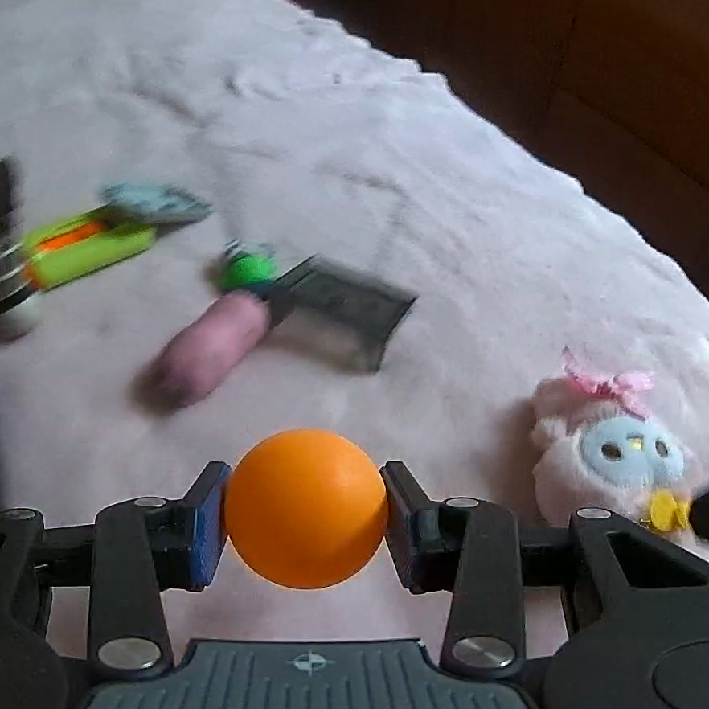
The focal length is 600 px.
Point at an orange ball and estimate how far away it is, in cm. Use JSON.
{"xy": [306, 510], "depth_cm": 12.3}
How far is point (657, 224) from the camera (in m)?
1.065
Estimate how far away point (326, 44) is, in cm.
62.4
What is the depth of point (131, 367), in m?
0.263
